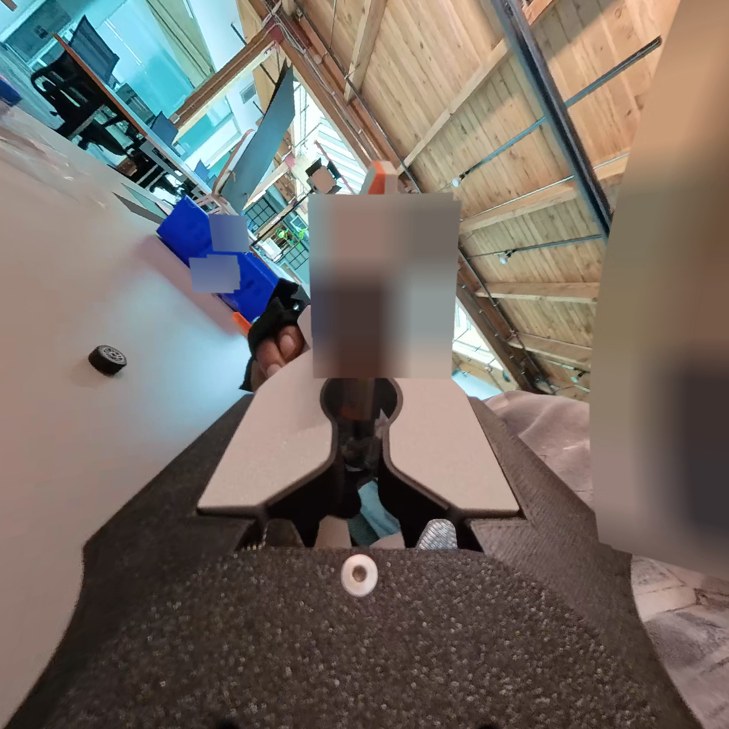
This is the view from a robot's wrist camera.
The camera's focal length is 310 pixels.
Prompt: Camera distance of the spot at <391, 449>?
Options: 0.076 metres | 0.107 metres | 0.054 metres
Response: 0.076 metres

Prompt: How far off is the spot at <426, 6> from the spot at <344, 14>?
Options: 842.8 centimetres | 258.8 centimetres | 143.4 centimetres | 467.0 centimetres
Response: 143.4 centimetres

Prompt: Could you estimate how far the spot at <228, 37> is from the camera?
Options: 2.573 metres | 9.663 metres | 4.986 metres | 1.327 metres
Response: 4.986 metres

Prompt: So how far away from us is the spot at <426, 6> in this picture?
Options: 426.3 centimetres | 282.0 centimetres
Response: 282.0 centimetres

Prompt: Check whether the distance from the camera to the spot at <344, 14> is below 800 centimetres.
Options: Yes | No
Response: Yes

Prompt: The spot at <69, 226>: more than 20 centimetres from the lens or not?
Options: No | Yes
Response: Yes

